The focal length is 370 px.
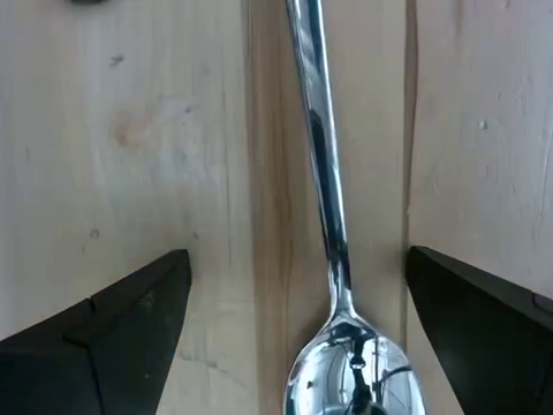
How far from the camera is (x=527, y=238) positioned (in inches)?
4.20

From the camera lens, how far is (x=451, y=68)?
0.322ft

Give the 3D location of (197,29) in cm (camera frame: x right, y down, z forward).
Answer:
(-2.0, -4.5, 9.4)

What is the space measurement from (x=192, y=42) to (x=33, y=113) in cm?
4.6

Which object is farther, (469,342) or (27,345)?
(469,342)

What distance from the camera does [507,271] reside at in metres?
0.108

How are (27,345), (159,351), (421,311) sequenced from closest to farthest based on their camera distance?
(27,345), (159,351), (421,311)

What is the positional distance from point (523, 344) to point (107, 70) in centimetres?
11.1

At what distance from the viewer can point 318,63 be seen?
0.317 feet

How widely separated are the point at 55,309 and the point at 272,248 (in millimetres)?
64

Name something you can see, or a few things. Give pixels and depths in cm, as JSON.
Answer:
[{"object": "silver spoon", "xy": [334, 277], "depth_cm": 10.4}]

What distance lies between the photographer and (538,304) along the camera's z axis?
0.241 ft

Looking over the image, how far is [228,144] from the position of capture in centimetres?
9.9

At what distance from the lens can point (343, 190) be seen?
0.335 feet

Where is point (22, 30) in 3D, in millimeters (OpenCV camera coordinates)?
(-64, -45, 93)

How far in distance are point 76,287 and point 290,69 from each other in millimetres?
84

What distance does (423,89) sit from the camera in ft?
0.324

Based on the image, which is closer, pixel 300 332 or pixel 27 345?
pixel 27 345
